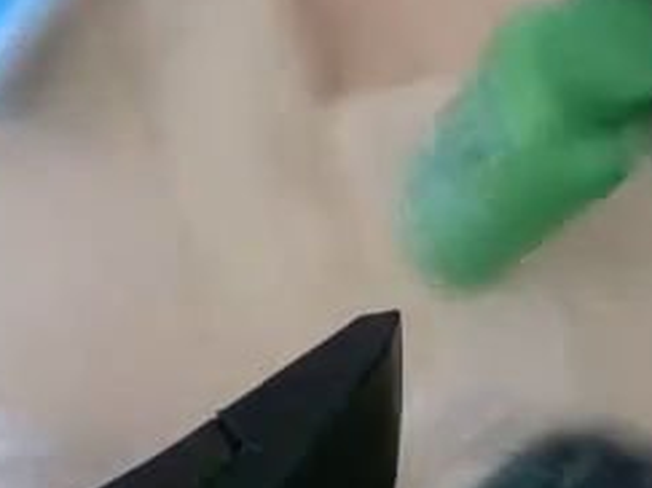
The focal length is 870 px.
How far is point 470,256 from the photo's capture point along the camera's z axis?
19.9 cm

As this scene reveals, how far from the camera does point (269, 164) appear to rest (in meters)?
0.223

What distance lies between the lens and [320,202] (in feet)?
0.730

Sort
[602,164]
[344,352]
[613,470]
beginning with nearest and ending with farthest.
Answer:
1. [344,352]
2. [602,164]
3. [613,470]

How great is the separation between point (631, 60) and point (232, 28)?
0.127 meters

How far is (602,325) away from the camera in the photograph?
8.78 inches

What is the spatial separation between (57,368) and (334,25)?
0.112m

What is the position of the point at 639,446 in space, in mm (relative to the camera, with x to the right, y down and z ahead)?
(79, 51, 211)

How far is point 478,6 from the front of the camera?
0.249 metres

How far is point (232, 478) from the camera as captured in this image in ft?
0.225

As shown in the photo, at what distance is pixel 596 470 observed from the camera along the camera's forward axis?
201mm

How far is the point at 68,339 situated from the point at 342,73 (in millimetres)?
95

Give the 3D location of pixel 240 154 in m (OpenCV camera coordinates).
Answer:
(-0.020, -0.022, 0.223)

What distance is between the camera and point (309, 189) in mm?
223

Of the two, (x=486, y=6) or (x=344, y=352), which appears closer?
(x=344, y=352)

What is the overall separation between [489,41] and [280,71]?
0.062 meters

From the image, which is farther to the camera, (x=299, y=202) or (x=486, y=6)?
(x=486, y=6)

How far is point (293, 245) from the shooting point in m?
0.218

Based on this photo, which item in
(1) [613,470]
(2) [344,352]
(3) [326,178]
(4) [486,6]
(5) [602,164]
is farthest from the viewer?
(4) [486,6]

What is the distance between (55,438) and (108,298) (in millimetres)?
32

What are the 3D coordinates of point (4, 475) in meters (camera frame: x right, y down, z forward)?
(-0.064, 0.047, 0.192)

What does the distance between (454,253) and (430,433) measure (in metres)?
0.044

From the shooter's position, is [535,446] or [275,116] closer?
[535,446]
